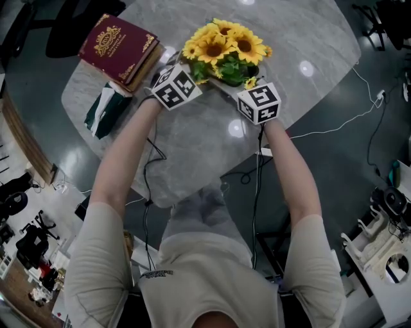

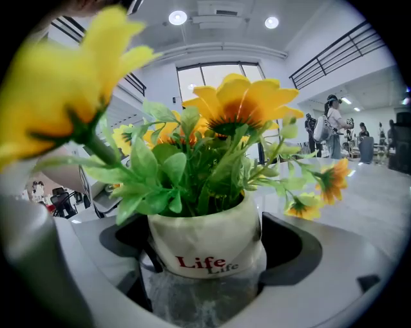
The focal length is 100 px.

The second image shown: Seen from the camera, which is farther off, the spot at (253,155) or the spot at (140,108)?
spot at (253,155)

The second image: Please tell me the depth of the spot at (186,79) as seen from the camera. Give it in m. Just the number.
2.63

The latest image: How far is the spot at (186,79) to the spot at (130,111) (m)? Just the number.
2.10

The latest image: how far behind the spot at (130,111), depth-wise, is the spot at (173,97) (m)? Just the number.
0.52

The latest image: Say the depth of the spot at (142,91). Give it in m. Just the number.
2.28

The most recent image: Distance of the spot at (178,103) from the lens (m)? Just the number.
2.62

